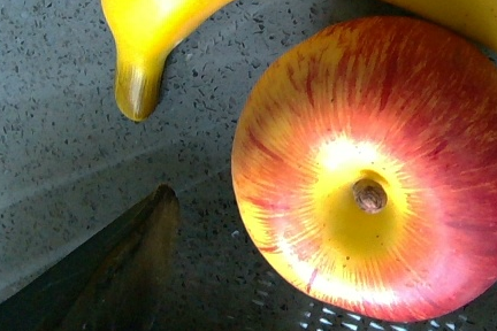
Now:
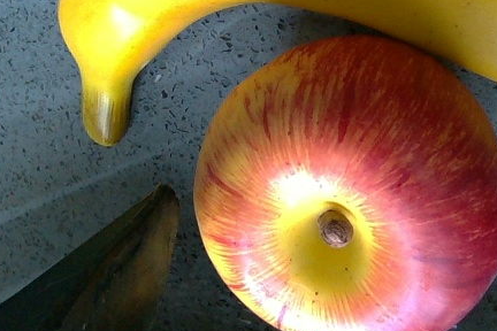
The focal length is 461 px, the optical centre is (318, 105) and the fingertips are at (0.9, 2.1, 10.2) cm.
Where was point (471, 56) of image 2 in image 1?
out of view
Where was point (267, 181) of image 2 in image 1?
[307, 145]
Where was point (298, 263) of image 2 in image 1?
[331, 229]
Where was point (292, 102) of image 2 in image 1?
[336, 72]
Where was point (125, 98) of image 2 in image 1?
[158, 74]
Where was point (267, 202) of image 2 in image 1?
[306, 167]
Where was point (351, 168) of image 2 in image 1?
[391, 135]
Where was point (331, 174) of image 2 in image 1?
[371, 140]
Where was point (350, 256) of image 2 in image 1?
[382, 224]
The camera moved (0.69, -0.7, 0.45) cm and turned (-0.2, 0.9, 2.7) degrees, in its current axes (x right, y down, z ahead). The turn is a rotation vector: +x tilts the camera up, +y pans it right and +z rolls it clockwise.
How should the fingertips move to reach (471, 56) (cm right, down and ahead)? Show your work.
In image 1: out of view, so can't triangulate
Depth ≈ 10.9 cm
Right of the camera = (x - centre x) * depth / focal length = (471 - 318) * 10.9 / 461 = 3.6 cm
Down from the camera = (y - centre y) * depth / focal length = (56 - 105) * 10.9 / 461 = -1.2 cm
Offset = (right, down, depth) - fingertips = (3.6, -1.2, 10.9) - (0.9, 2.1, 10.2) = (2.7, -3.3, 0.7) cm
If I closed now, would that point be between the fingertips? no
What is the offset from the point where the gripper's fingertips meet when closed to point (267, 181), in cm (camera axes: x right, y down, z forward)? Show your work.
In image 1: (307, 145)
Lens distortion: small
With the camera's turn undone = (307, 145) rotated by (0.2, -0.9, -2.7) degrees = (302, 144)
Shift in y = 144 - 181 = -37 px
Pixels from centre = 144 - 105 = 39 px
Depth = (focal length * move down - pixels from centre * move ahead) / shift = (461 * (-0.7) - 39 * 0.45) / (-37) = (-322.7 - 17.55) / (-37) = -340.25 / (-37) = 9.2 cm
Right of the camera = (x - centre x) * depth / focal length = (267 - 318) * 9.2 / 461 = -1.0 cm
Down from the camera = (y - centre y) * depth / focal length = (181 - 105) * 9.2 / 461 = 1.5 cm
Offset = (right, down, depth) - fingertips = (-1.0, 1.5, 9.2) - (0.9, 2.1, 10.2) = (-1.9, -0.6, -1.0) cm
If I closed now, would that point be between the fingertips? yes
